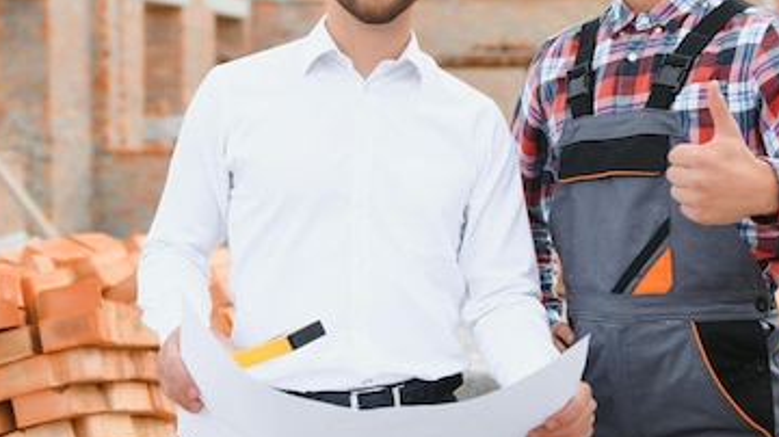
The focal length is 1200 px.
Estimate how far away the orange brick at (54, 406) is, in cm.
351.0
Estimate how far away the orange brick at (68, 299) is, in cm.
360.2
